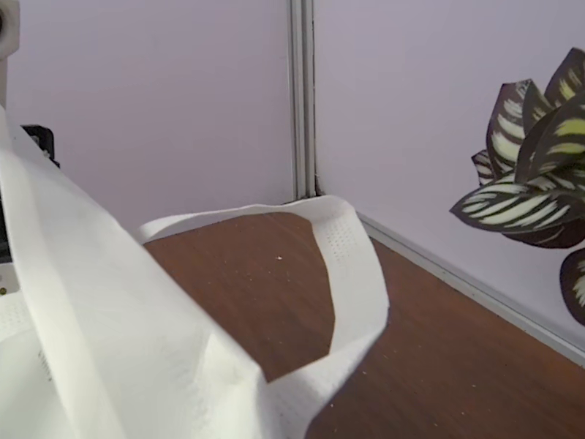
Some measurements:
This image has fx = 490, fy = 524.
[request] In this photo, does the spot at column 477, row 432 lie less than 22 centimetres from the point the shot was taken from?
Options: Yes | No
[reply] No
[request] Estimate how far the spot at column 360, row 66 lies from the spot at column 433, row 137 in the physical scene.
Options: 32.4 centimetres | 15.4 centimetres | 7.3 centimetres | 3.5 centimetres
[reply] 15.4 centimetres
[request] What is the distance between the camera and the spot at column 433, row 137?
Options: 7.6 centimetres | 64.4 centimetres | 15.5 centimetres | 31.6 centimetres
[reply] 64.4 centimetres
